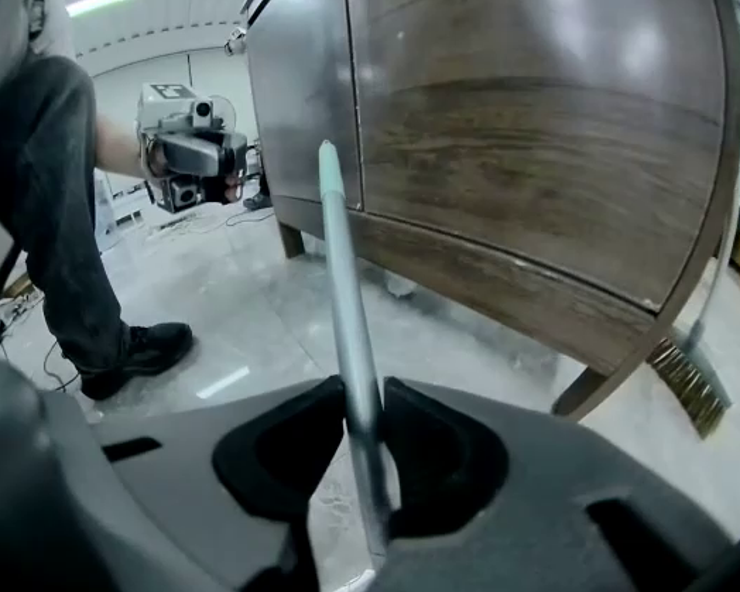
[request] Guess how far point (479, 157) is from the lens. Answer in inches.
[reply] 6.5 inches
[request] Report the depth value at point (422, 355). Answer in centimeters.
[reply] 36.3 centimeters
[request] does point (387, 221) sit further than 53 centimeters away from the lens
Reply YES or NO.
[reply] NO
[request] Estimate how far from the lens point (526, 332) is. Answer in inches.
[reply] 8.5 inches
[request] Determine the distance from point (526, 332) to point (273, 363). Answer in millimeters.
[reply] 384 millimeters
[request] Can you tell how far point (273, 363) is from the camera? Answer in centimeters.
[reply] 35.6 centimeters
